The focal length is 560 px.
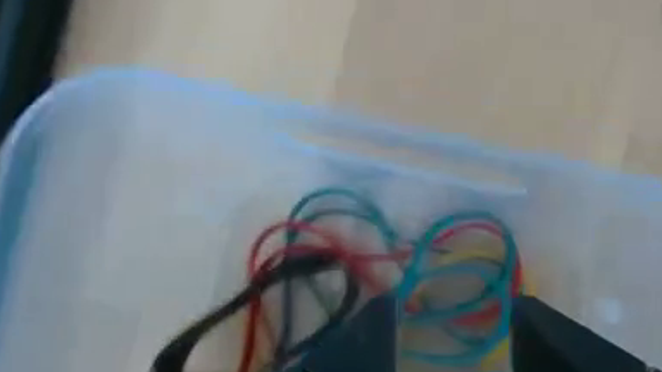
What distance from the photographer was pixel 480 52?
17.3cm

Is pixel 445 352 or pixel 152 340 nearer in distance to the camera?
pixel 445 352

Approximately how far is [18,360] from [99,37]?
0.12 m

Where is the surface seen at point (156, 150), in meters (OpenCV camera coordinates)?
(-0.058, -0.011, 0.197)

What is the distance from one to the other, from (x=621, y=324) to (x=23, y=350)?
7.77 inches

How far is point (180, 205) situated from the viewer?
0.632 feet

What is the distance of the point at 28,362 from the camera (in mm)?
201

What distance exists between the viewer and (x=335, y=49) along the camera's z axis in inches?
7.29

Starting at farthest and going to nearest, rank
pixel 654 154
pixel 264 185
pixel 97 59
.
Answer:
1. pixel 97 59
2. pixel 264 185
3. pixel 654 154

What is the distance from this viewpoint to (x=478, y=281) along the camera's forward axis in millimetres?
163

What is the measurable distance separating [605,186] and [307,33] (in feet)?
0.35

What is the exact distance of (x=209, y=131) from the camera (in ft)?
0.63

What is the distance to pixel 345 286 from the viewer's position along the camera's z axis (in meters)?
0.17

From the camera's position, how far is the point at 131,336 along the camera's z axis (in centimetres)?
19.2

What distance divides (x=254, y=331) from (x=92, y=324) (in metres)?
0.06

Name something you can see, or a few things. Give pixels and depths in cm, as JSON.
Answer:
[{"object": "bin", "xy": [107, 205], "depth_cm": 20.0}]

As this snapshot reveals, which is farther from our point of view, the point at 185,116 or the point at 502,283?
the point at 185,116

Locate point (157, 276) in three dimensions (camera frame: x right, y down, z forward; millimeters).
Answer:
(-57, 30, 192)
